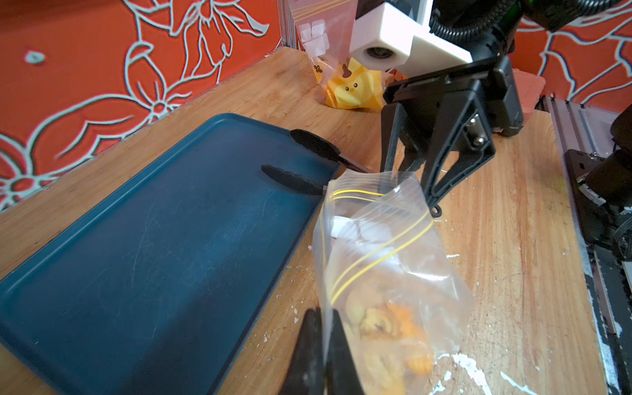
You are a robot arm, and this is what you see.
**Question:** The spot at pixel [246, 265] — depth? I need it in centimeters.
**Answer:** 28.0 cm

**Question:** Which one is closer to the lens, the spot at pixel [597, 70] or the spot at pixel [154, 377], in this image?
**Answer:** The spot at pixel [154, 377]

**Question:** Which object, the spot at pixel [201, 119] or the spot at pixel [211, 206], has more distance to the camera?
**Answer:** The spot at pixel [201, 119]

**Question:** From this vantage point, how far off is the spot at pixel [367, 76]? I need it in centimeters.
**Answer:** 44.5 cm

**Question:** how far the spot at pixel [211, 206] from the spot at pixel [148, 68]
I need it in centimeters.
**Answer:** 32.7 cm

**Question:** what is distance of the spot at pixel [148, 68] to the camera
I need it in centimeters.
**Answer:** 45.7 cm

